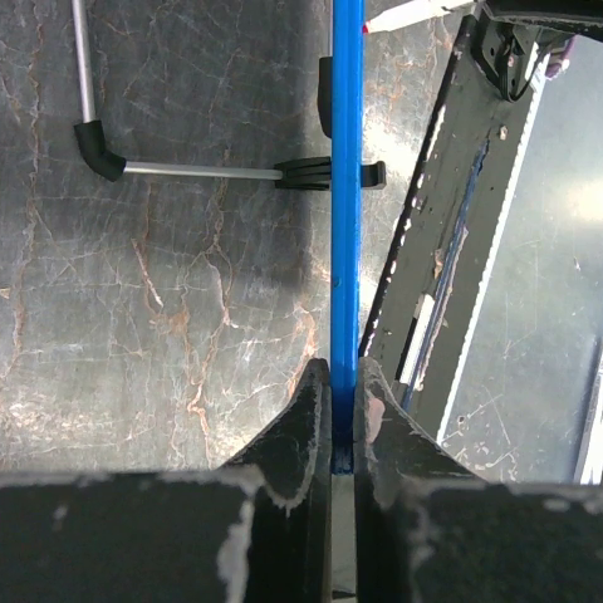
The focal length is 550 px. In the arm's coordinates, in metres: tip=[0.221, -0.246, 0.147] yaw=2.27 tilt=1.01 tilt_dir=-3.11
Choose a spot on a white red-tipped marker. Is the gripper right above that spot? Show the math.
White red-tipped marker: pixel (388, 24)
Going straight down, the gripper lands at: (132, 312)
Offset right in the image ~ 0.082 m
Offset up in the image ~ 0.123 m
Image right, in the arm's axes = (cos(yaw), sin(yaw)) = (cos(2.27), sin(2.27)) = (-0.644, 0.765)
Image up, in the arm's axes = (-sin(yaw), cos(yaw)) = (-0.765, -0.644)
Move = offset right * image right + offset up * image up = 0.082 * (-0.644, 0.765) + 0.123 * (-0.765, -0.644) = (-0.147, -0.016) m
Target = tip + move = (0.221, -0.246) + (-0.147, -0.016) = (0.074, -0.262) m
Distance to move = sqrt((-0.147)**2 + (-0.016)**2) = 0.148 m
Lined up (within 0.02 m)? 0.148 >= 0.02, so no
